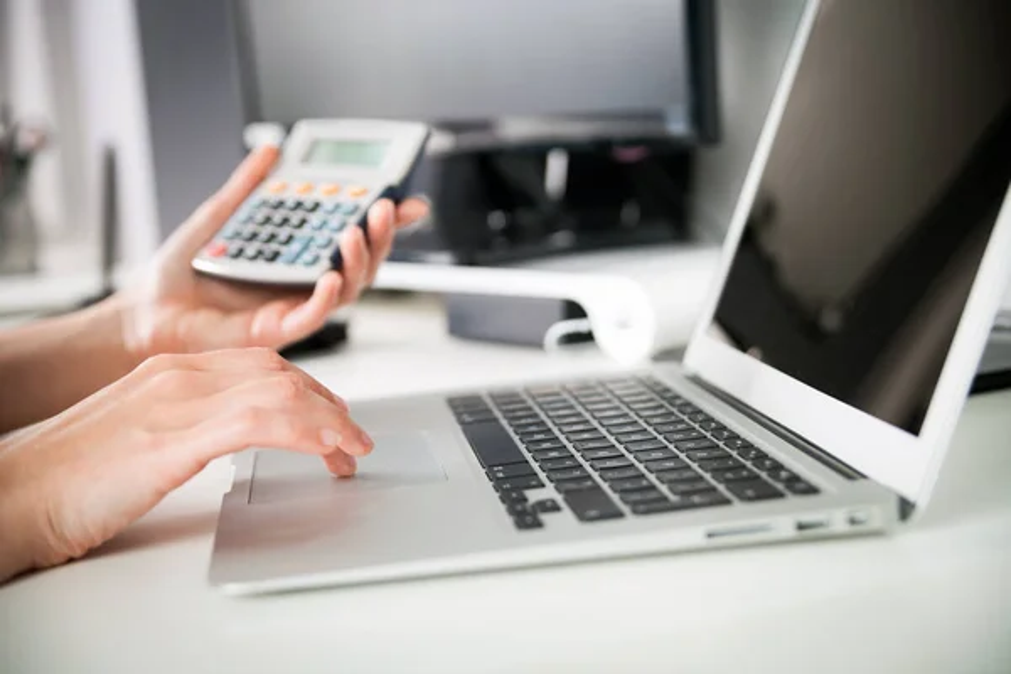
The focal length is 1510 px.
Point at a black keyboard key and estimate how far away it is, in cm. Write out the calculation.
Pixel: (592, 506)
Opposite edges: (565, 499), (624, 514)
Apparent size = √((624 - 565)² + (514 - 499)²) = 61 px
Physical size ≈ 2.1 cm
Distance = focal length × physical size / apparent size = 1510 × 2.1 / 61 = 52.0 cm
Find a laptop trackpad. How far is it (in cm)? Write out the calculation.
Pixel: (369, 472)
Opposite edges: (253, 482), (435, 459)
Apparent size = √((435 - 253)² + (482 - 459)²) = 183 px
Physical size ≈ 7.1 cm
Distance = focal length × physical size / apparent size = 1510 × 7.1 / 183 = 58.6 cm
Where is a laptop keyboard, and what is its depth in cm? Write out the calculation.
Pixel: (614, 452)
Opposite edges: (465, 435), (816, 489)
Apparent size = √((816 - 465)² + (489 - 435)²) = 355 px
Physical size ≈ 13.6 cm
Distance = focal length × physical size / apparent size = 1510 × 13.6 / 355 = 57.8 cm
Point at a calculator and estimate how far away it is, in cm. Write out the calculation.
Pixel: (314, 199)
Opposite edges: (213, 275), (413, 122)
Apparent size = √((413 - 213)² + (275 - 122)²) = 252 px
Physical size ≈ 13.4 cm
Distance = focal length × physical size / apparent size = 1510 × 13.4 / 252 = 80.3 cm
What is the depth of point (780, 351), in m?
0.64
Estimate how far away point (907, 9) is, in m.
0.62
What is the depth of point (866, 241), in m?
0.61
